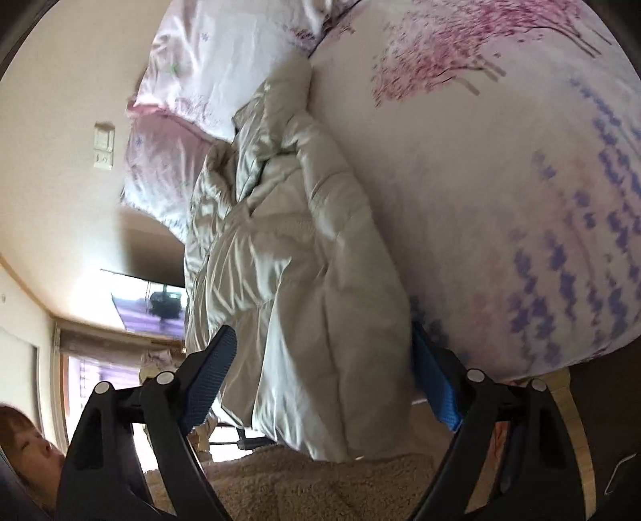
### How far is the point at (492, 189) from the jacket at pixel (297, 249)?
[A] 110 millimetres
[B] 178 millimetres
[A] 110 millimetres

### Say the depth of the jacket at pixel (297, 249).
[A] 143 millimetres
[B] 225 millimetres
[A] 143 millimetres

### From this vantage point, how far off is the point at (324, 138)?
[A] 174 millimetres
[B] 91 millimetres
[A] 174 millimetres

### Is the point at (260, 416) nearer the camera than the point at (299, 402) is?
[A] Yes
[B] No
[B] No

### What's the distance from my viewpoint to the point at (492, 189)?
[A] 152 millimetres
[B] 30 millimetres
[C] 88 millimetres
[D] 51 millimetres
[C] 88 millimetres

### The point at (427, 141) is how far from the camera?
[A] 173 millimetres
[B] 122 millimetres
[B] 122 millimetres

